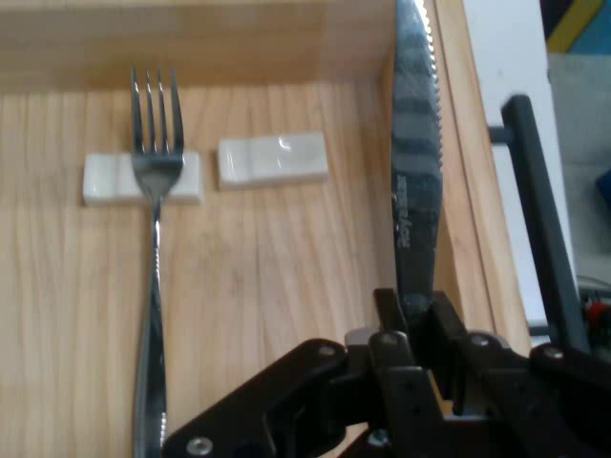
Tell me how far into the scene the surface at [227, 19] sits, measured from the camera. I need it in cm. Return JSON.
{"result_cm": 36.8}
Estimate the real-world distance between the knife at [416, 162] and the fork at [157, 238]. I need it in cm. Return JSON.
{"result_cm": 25.5}
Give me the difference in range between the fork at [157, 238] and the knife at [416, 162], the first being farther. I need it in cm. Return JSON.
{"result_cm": 21.8}
